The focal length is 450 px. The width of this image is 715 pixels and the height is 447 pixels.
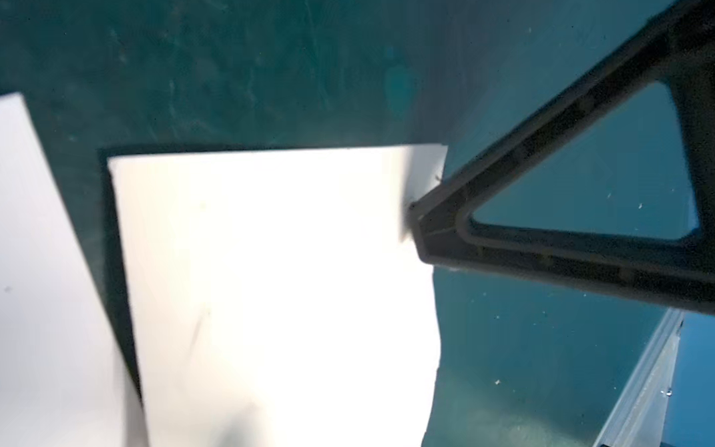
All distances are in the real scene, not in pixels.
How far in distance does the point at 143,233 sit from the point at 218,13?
0.131 ft

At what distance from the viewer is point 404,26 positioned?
12.3cm

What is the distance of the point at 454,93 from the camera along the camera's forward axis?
0.482 feet

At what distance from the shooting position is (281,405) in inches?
4.32

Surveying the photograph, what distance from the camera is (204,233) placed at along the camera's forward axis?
0.278 ft

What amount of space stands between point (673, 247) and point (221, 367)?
0.328 ft

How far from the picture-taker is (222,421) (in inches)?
3.75

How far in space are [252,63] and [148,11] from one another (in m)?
0.022

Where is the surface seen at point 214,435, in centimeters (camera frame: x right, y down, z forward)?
(-3.2, 4.5, 9.4)

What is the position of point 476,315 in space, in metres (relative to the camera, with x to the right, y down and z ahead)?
(0.043, 0.034, 0.187)

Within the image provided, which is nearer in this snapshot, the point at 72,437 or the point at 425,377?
the point at 72,437

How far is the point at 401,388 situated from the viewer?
153 millimetres

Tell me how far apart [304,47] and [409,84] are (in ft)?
0.127

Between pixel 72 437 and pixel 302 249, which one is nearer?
pixel 72 437

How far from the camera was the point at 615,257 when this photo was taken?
115mm

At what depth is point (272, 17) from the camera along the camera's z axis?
9.1 centimetres

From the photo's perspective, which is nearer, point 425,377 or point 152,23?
point 152,23
